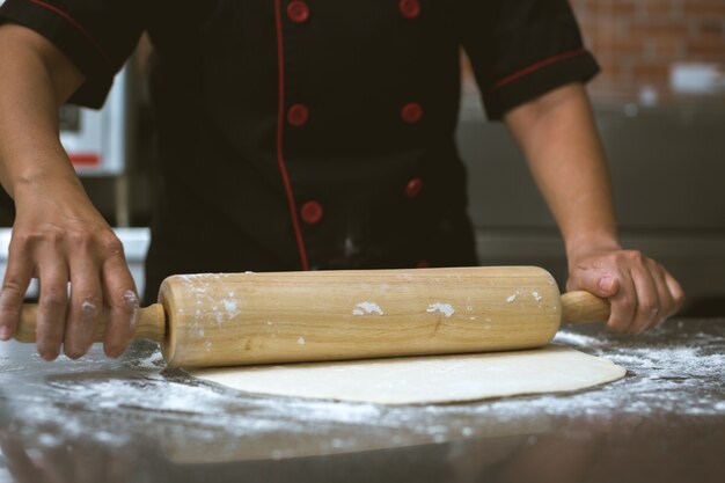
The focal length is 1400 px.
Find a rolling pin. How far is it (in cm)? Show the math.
Location: (349, 313)
Opposite edges: (20, 327), (608, 308)
Apparent size = sqrt((608 - 20)**2 + (327 - 308)**2) = 588 px
Physical size ~ 41.8 cm
Distance from the camera = focal length * physical size / apparent size = 1400 * 41.8 / 588 = 99.5 cm
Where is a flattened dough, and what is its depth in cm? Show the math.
Location: (424, 377)
Opposite edges: (191, 373), (622, 370)
Apparent size = sqrt((622 - 191)**2 + (373 - 370)**2) = 431 px
Physical size ~ 29.3 cm
Distance from the camera = focal length * physical size / apparent size = 1400 * 29.3 / 431 = 95.2 cm
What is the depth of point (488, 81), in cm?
132.3
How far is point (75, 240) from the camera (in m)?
0.917
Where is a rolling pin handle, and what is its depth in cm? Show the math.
Location: (143, 323)
Opposite edges: (17, 324), (166, 322)
Apparent size = sqrt((166 - 17)**2 + (324 - 322)**2) = 149 px
Physical size ~ 10.2 cm
Distance from the camera = focal length * physical size / apparent size = 1400 * 10.2 / 149 = 95.8 cm
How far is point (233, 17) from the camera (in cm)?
119.6
